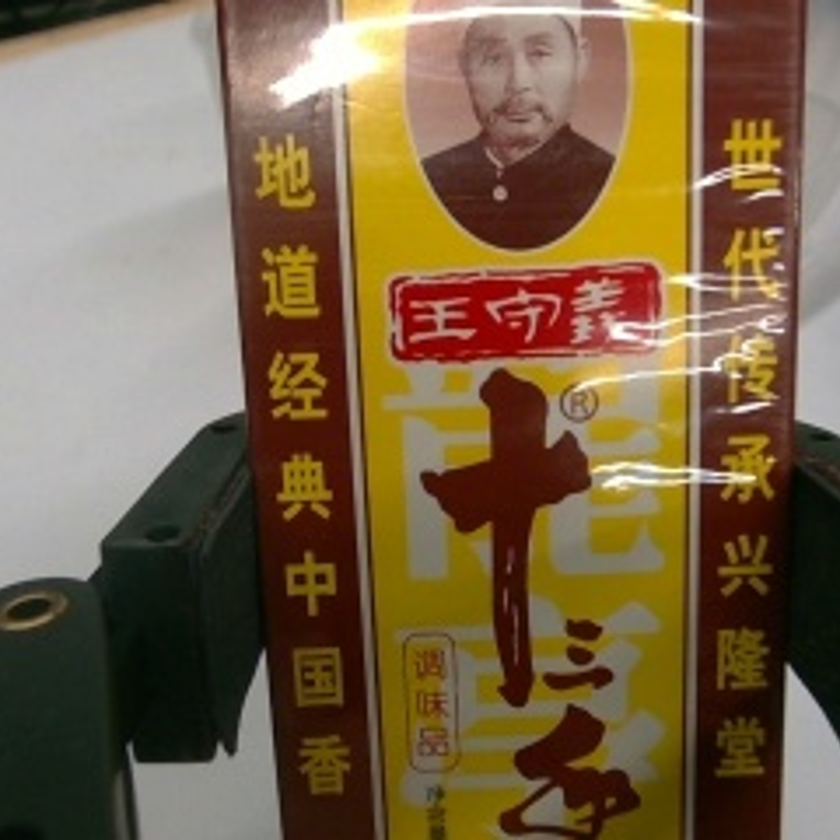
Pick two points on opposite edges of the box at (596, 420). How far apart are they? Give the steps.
Physical size ≈ 5.3 cm
Opposite edges: (250, 420), (789, 420)
Size in pixels = 789 − 250 = 539 px
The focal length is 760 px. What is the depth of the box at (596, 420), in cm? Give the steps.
Depth = focal length × physical size ÷ size in pixels = 760 × 5.3 ÷ 539 = 7.5 cm
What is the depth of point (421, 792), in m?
0.080
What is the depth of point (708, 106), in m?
0.070
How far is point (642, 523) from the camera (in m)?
0.076
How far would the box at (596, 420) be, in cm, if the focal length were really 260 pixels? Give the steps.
Depth = focal length × physical size ÷ size in pixels = 260 × 5.3 ÷ 539 = 2.6 cm
